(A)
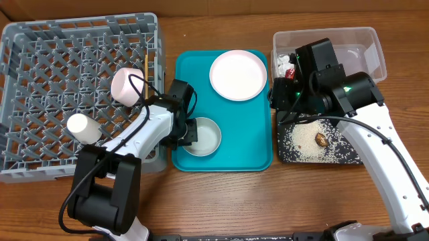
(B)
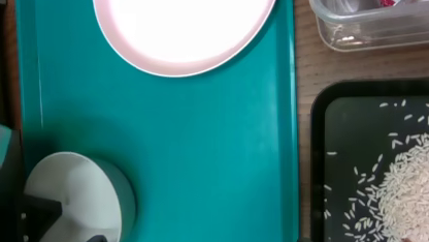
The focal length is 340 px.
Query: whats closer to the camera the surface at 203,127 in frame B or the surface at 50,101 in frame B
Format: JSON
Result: {"result": "surface at 203,127 in frame B"}
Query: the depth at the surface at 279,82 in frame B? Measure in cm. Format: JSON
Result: {"result_cm": 29.9}
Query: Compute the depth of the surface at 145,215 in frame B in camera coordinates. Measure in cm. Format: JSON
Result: {"result_cm": 34.1}
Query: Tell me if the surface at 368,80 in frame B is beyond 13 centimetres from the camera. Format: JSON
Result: {"result": true}
